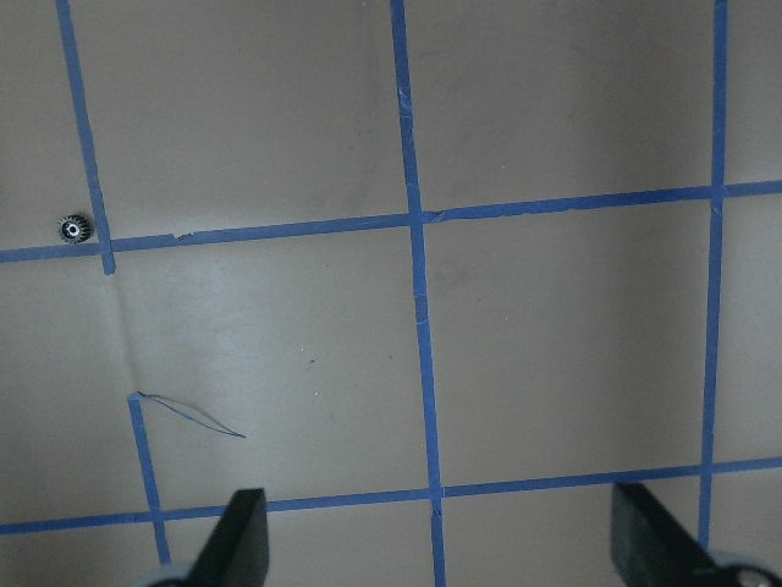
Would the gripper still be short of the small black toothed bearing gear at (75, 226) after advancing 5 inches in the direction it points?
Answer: yes
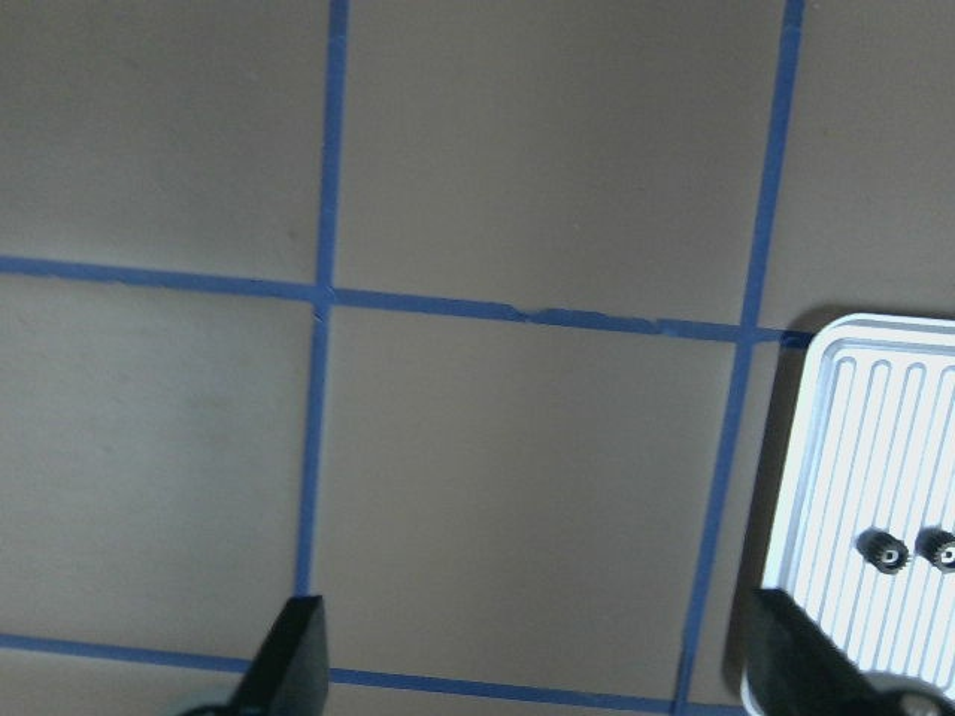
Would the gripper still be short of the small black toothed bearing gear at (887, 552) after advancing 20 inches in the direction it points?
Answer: no
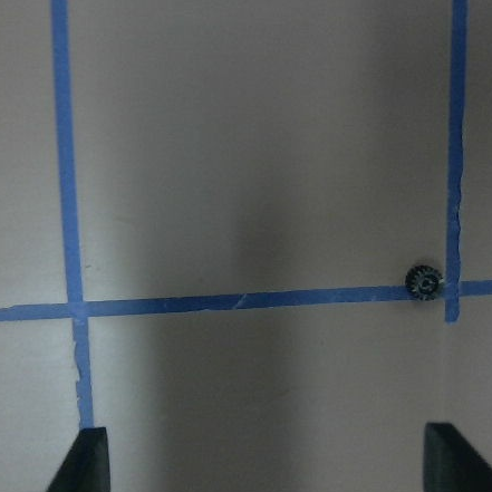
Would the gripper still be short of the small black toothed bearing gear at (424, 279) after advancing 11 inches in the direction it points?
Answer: no
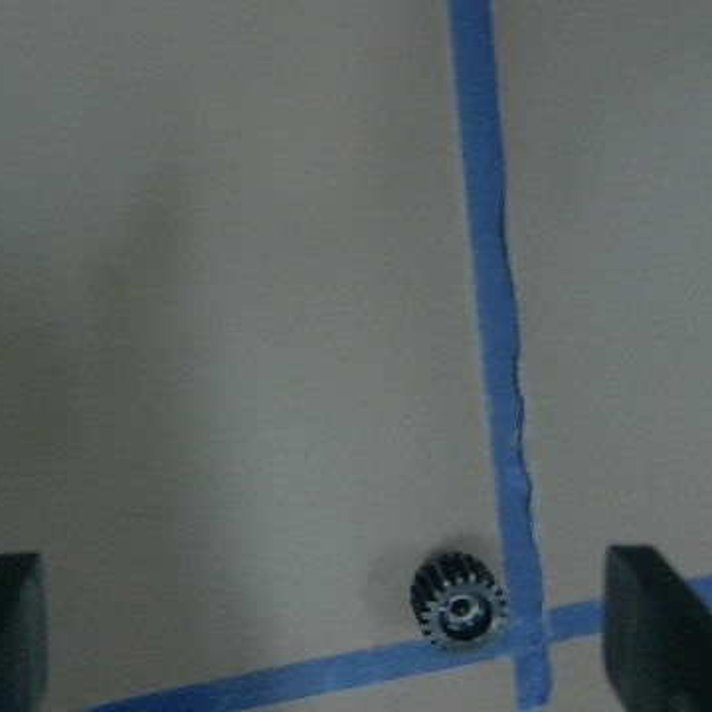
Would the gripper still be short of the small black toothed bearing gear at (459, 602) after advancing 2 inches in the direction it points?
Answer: yes
